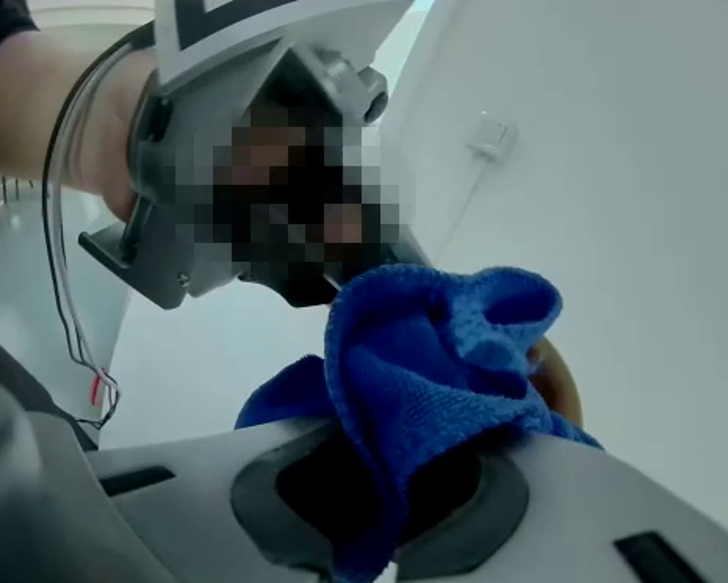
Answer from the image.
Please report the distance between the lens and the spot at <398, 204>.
approx. 0.647 metres

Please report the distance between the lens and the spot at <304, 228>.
approx. 0.080 metres

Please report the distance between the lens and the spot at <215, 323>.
approx. 0.524 metres

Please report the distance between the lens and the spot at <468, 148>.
approx. 0.463 metres

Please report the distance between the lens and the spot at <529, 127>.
approx. 0.348 metres

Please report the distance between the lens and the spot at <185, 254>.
approx. 0.079 metres

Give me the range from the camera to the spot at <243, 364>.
approx. 0.537 metres

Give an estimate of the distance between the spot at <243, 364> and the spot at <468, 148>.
approx. 0.742 metres

